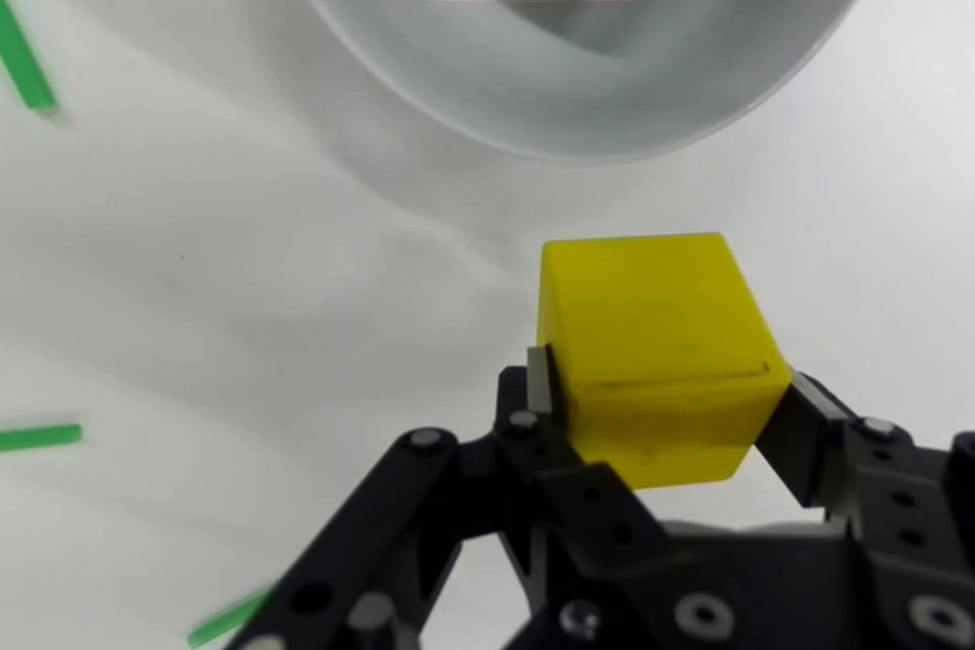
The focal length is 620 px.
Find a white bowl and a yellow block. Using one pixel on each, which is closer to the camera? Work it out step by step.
White bowl: pixel (571, 79), depth ≈ 21.2 cm
Yellow block: pixel (652, 326), depth ≈ 14.8 cm
Depths: 14.8 < 21.2
Answer: yellow block
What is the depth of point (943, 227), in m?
0.292
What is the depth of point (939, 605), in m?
0.072
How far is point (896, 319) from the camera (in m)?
0.312
